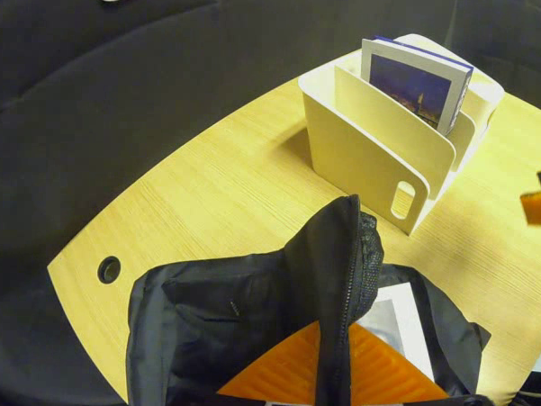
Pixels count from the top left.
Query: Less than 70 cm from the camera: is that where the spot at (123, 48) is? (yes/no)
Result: yes
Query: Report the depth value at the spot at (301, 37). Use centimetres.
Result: 56.5
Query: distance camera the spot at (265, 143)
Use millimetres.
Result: 573
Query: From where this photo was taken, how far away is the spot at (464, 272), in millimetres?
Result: 342
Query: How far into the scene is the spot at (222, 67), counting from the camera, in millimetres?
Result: 512
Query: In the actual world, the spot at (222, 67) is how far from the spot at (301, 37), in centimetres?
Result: 21.1
